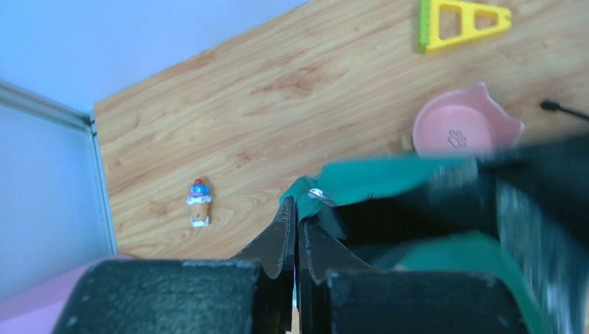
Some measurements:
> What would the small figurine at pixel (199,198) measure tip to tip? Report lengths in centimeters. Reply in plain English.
The length of the small figurine at pixel (199,198) is about 7.9 centimetres.
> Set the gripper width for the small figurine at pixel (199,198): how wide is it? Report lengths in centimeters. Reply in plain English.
The small figurine at pixel (199,198) is roughly 3.8 centimetres across.
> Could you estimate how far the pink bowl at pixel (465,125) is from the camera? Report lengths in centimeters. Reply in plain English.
The picture puts the pink bowl at pixel (465,125) at a depth of 43.9 centimetres.
